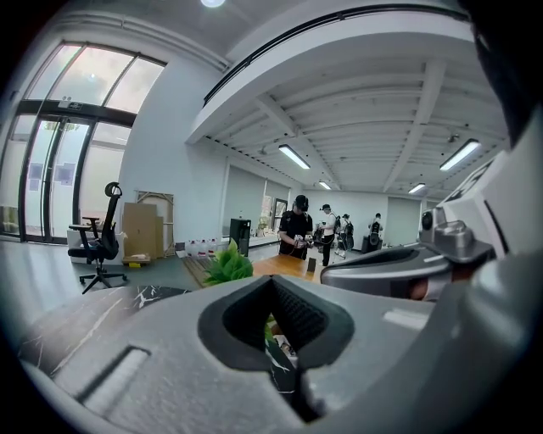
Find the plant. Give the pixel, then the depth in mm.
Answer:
(228,264), 326 mm

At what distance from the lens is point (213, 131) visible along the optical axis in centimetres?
235.9

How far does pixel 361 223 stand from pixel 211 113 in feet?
19.780

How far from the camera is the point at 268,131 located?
2.260 meters

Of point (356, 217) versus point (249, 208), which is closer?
point (249, 208)

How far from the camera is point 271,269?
133.9 centimetres

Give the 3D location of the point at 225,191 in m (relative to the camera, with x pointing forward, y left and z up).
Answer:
(3.245, 1.219, 0.606)

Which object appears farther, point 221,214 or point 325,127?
point 221,214

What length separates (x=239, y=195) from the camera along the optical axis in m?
3.730

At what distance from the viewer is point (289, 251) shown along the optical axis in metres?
1.808

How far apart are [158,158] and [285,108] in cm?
249.8

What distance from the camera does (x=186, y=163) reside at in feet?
7.796

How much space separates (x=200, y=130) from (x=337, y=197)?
5438 millimetres

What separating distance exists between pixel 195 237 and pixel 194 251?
313 mm

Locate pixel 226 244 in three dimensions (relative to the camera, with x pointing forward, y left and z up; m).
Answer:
(3.402, 1.260, -0.829)

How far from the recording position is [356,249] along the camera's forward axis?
15.802ft

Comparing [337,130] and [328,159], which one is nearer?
[337,130]

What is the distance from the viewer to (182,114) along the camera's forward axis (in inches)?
80.63
